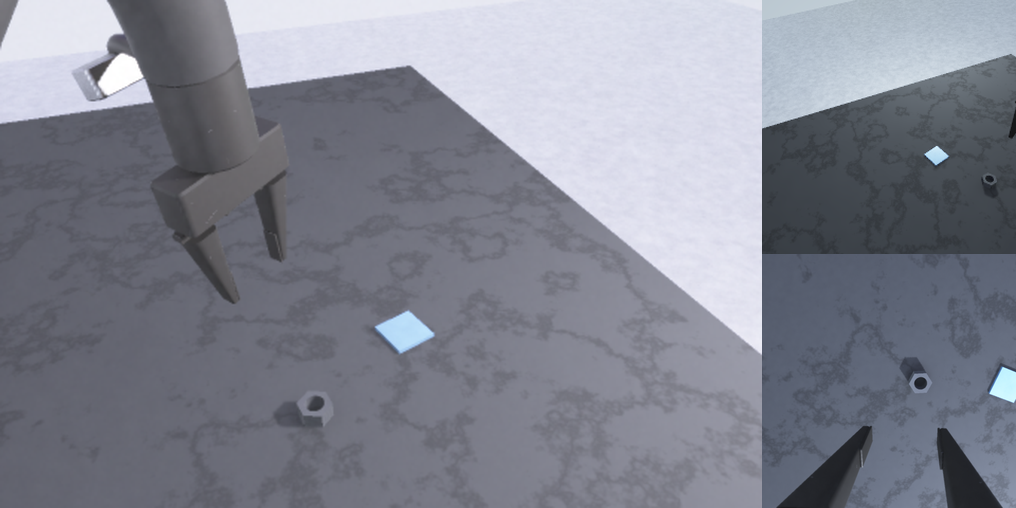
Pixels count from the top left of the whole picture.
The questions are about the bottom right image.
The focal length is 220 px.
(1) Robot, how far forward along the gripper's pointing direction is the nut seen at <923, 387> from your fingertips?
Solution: The nut seen at <923, 387>: 188 mm.
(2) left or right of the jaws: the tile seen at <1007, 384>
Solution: Right, that's it.
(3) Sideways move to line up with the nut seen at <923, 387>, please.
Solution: Should be 16 mm to the right.
